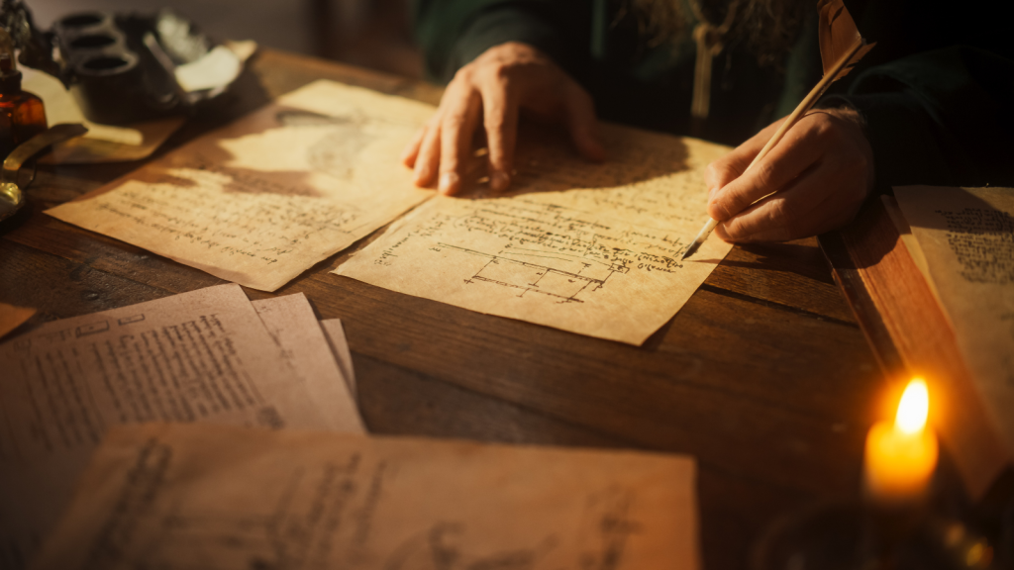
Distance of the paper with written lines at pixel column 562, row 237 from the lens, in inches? 19.3
